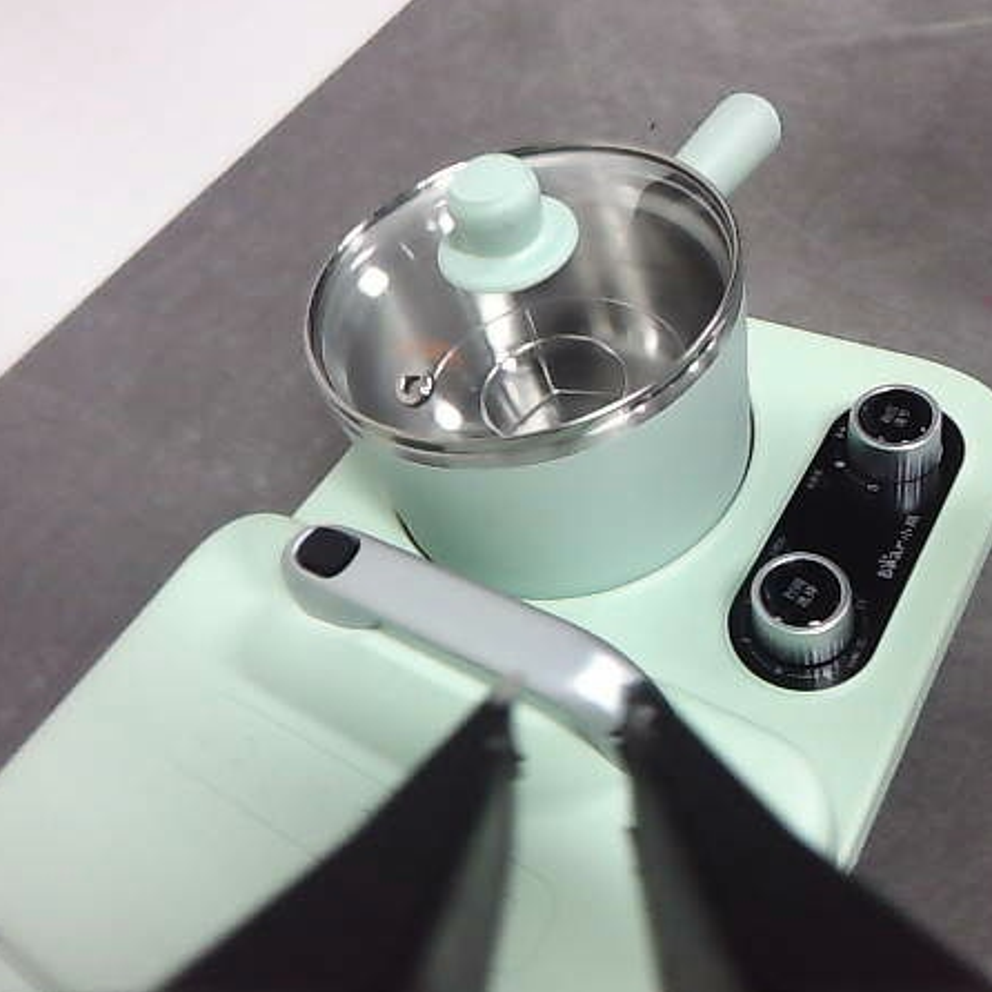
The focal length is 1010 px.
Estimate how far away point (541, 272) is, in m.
0.333
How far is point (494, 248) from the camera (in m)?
0.334
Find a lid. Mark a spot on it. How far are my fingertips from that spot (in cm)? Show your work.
Where the fingertips would meet: at (580, 717), depth: about 12.3 cm
Lid: at (572, 345), depth: about 42.3 cm
Forward = object depth - fingertip depth = 42.3 - 12.3 = 30.0 cm
Right of the fingertips: about -0.1 cm
Down from the fingertips: about -8.4 cm
Total distance = sqrt(forward^2 + right^2 + down^2) = sqrt(30.0^2 + (-0.1)^2 + (-8.4)^2) = 31.2 cm
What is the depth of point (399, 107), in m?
0.740
